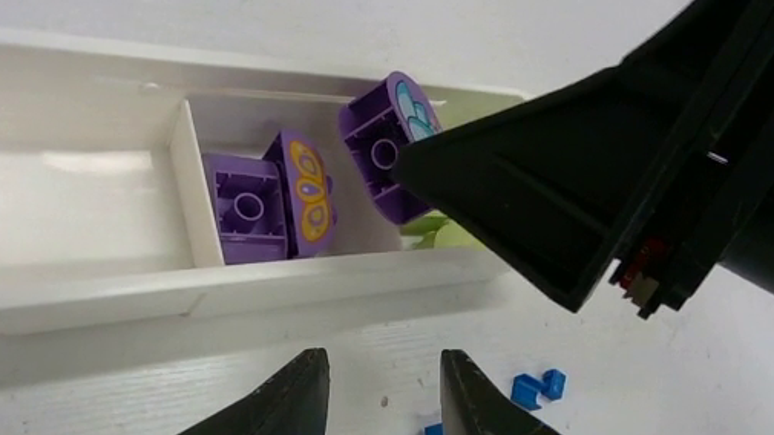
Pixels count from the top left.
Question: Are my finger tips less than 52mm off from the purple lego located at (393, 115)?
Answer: No.

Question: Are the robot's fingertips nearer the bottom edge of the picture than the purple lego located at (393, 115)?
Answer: Yes.

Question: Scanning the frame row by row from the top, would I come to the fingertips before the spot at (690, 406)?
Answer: Yes.

